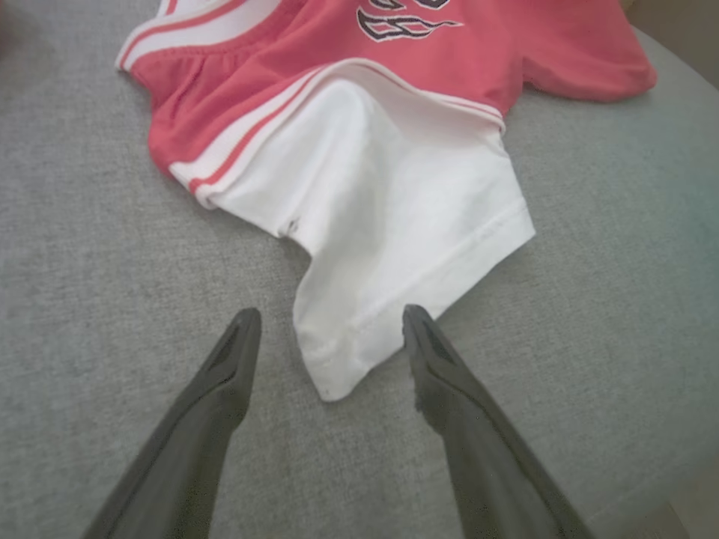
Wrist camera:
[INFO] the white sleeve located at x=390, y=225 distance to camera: 136 mm.
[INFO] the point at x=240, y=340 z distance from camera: 85 mm.
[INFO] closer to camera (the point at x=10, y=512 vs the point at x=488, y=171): The point at x=10, y=512.
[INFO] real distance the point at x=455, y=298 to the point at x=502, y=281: 33 mm.
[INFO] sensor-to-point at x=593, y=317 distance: 167 mm.
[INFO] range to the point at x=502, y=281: 155 mm.
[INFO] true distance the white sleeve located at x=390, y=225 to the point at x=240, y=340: 73 mm.
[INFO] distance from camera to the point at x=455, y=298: 134 mm.
